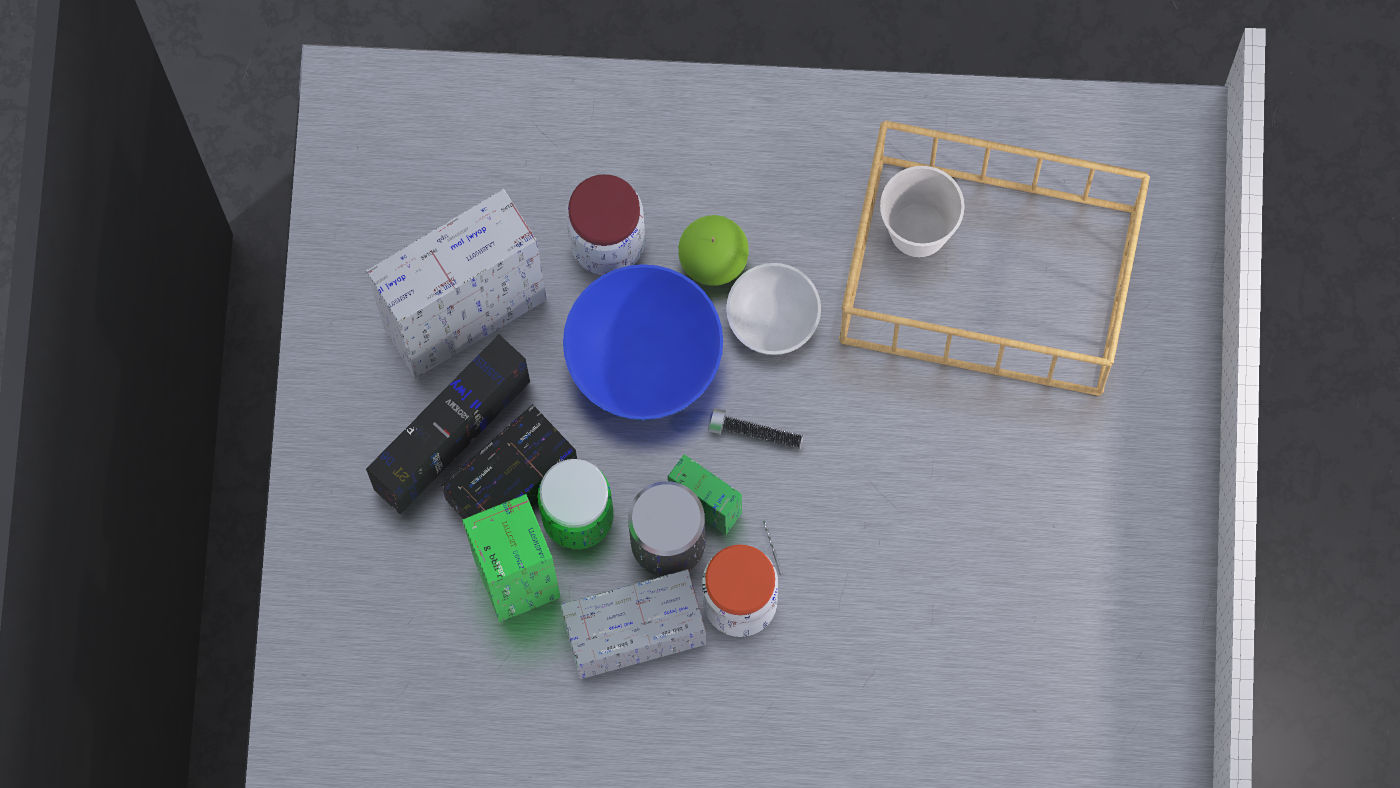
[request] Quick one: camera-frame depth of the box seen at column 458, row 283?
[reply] roughly 3.95 m
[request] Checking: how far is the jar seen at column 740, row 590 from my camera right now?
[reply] roughly 3.98 m
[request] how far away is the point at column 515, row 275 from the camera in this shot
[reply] roughly 4.03 m
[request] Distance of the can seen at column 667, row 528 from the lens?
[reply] roughly 4.00 m
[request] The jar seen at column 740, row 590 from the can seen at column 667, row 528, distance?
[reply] roughly 0.09 m
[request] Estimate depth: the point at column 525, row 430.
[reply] roughly 4.07 m
